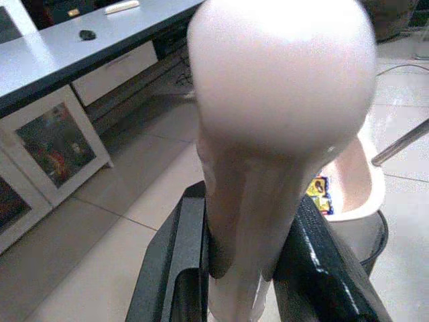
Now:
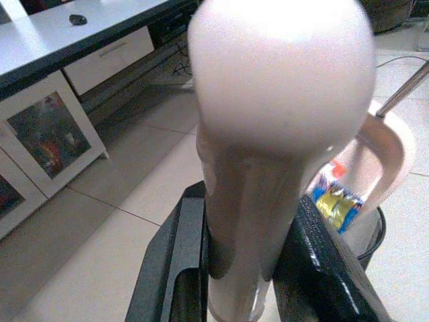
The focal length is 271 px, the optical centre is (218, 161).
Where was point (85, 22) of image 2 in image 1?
[94, 37]
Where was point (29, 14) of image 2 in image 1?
[39, 29]
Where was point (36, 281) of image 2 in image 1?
[42, 289]
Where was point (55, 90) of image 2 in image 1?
[62, 101]
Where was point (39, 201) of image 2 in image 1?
[45, 210]
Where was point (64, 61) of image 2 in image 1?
[73, 76]
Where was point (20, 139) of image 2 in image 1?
[27, 149]
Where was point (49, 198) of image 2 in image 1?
[54, 207]
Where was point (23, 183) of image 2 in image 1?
[29, 192]
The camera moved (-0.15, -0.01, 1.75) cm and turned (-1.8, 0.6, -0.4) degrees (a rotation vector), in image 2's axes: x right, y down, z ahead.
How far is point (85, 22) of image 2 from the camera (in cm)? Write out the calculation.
In image 1: (94, 37)
Lens distortion: small
Corrected for the turn = (94, 37) rotated by (1.8, -0.6, 0.4) degrees = (90, 25)
Disparity in x = 90 - 85 = 5 px, too small to triangulate
Depth by eye ~ 59.2 cm
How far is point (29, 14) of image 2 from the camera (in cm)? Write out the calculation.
In image 1: (39, 29)
Lens distortion: small
Corrected for the turn = (39, 29) rotated by (1.8, -0.6, 0.4) degrees = (33, 16)
Disparity in x = 33 - 29 = 4 px, too small to triangulate
Depth by eye ~ 101.9 cm
